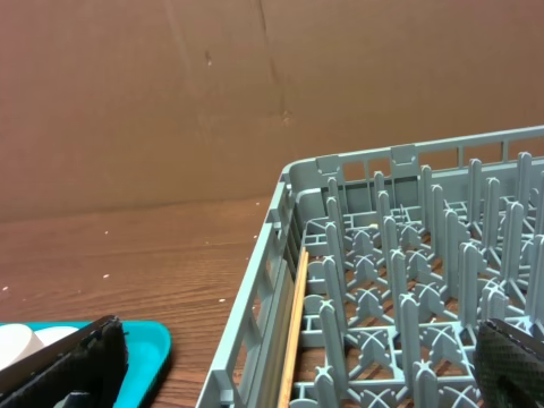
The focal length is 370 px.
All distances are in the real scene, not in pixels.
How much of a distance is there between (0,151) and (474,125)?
917 millimetres

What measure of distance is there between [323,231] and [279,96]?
24.9 centimetres

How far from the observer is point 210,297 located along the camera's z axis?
438mm

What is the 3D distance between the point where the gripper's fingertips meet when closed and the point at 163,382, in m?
0.29

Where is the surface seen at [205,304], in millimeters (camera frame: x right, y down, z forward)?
(-75, 115, 429)

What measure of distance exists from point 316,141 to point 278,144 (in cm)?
6.7

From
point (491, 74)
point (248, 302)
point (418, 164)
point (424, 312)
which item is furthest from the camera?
point (491, 74)

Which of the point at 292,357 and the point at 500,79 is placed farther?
the point at 500,79

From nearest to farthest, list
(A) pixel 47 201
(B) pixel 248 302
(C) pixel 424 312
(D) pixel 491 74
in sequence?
1. (B) pixel 248 302
2. (C) pixel 424 312
3. (D) pixel 491 74
4. (A) pixel 47 201

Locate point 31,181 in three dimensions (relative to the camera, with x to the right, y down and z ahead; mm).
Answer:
(-516, -48, 827)

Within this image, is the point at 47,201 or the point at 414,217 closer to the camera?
the point at 414,217

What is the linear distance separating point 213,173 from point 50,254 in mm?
316

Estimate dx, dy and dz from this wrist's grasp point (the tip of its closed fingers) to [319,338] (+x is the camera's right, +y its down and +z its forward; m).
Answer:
(0.036, 0.086, 0.233)

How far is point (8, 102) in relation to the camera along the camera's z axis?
0.75 m

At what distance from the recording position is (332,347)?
0.27 metres

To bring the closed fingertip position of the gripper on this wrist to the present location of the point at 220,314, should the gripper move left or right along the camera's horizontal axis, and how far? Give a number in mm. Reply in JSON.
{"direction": "left", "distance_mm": 62}

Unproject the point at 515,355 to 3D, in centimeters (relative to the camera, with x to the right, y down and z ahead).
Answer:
(5.2, 3.2, 7.4)

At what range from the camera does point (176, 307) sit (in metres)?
0.43

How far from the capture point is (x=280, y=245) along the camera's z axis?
14.04 inches

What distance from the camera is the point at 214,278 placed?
1.559 ft

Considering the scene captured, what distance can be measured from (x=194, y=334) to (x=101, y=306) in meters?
0.16

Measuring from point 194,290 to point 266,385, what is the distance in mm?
220

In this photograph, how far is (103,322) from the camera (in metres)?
0.09

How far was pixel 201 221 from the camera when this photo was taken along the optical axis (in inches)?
25.62

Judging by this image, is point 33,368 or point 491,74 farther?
point 491,74

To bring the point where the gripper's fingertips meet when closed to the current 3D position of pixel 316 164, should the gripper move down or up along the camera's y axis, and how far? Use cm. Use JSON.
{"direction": "up", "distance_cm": 8.5}

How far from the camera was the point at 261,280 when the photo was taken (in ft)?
0.97
